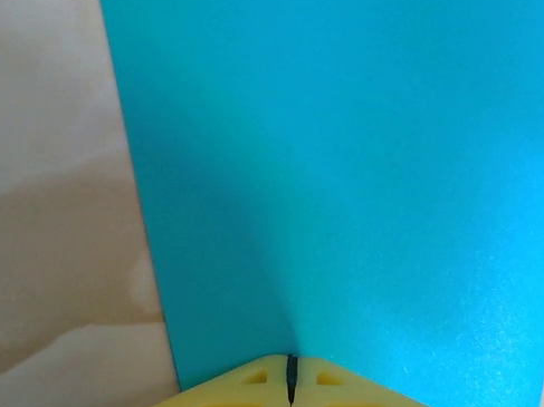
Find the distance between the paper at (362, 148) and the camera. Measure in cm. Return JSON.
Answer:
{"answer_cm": 8.5}
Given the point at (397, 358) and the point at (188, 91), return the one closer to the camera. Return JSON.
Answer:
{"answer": "point at (188, 91)"}
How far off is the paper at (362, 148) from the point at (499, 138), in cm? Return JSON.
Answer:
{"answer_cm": 3.7}
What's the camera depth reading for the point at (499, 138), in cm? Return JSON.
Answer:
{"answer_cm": 9.8}
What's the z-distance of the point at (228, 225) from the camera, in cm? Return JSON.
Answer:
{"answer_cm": 7.5}
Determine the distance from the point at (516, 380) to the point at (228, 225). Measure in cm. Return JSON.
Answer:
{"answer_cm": 10.9}
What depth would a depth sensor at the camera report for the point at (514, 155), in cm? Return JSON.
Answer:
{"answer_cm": 10.0}
